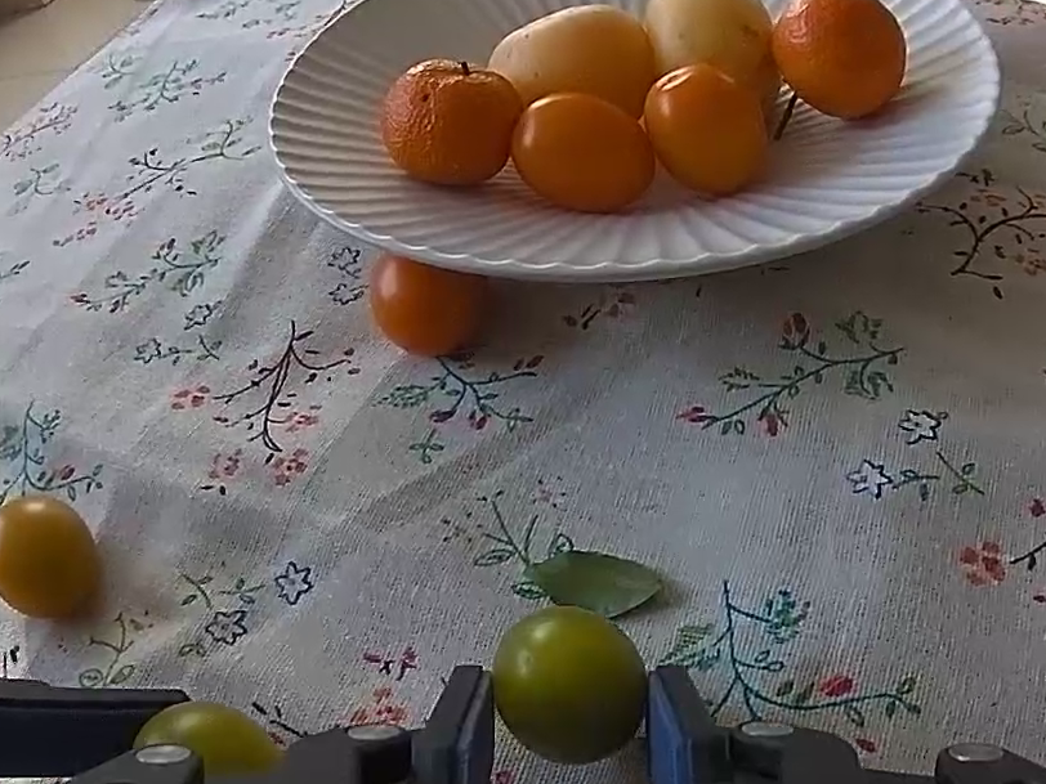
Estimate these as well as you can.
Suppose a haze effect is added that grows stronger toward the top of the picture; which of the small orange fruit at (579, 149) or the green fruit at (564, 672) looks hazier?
The small orange fruit

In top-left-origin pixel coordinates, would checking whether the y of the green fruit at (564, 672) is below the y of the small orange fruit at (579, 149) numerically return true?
No

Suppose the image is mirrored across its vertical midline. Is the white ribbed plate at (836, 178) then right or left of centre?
Left

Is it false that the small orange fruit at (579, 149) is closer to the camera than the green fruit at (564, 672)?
Yes

